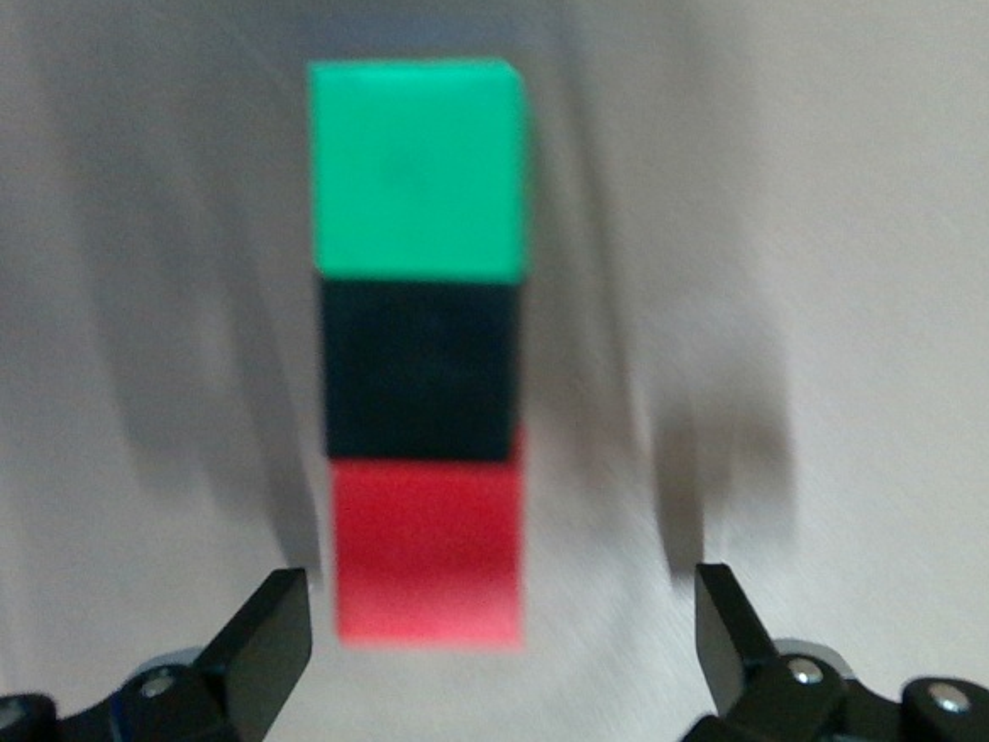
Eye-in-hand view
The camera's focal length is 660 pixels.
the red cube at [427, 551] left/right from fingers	Left: 1.2 centimetres
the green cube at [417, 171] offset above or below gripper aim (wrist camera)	Up: 9.3 centimetres
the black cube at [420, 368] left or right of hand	Left
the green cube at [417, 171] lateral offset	Left: 1.1 centimetres
